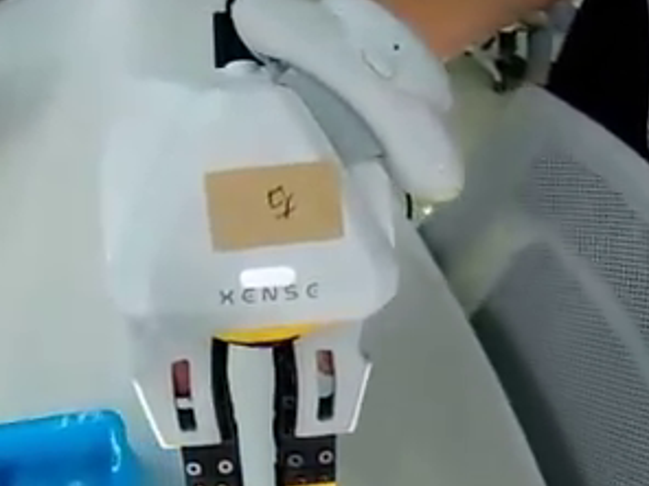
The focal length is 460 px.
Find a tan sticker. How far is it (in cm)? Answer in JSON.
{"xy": [262, 204], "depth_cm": 8.6}
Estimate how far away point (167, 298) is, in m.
0.091
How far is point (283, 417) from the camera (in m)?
0.168
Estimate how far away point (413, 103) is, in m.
0.085
